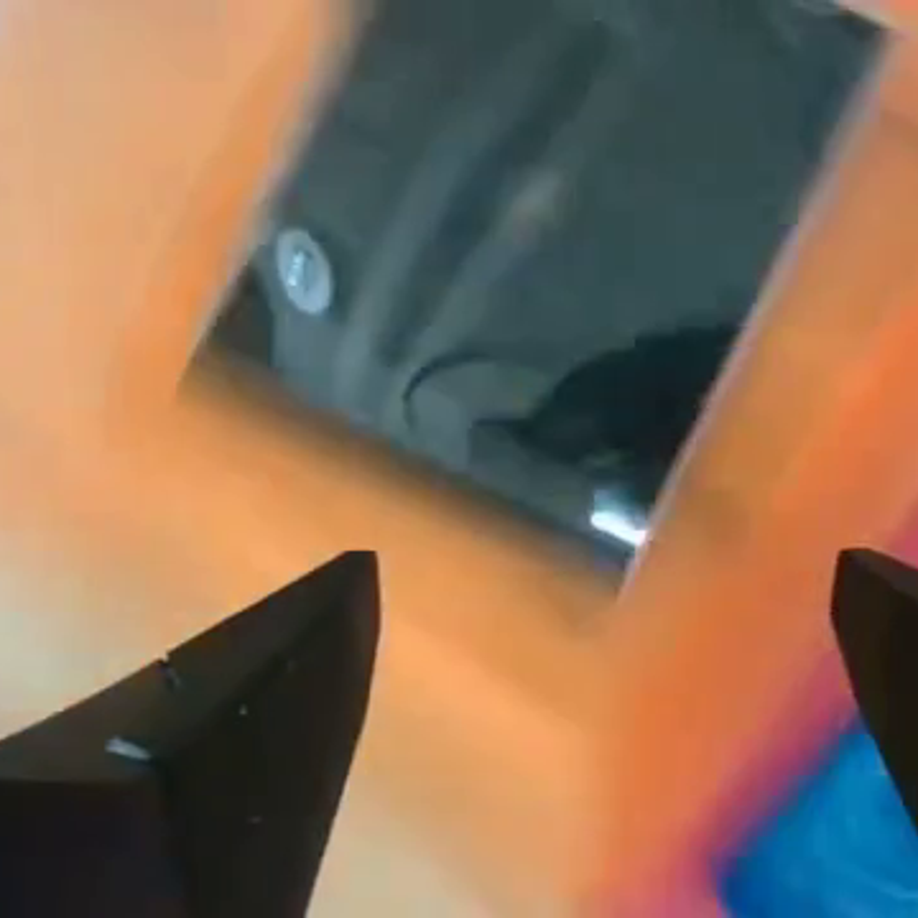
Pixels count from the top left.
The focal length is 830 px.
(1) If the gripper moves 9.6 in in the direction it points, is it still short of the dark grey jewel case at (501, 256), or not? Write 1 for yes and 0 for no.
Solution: 0
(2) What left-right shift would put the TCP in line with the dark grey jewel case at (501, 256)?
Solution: left by 2.3 cm
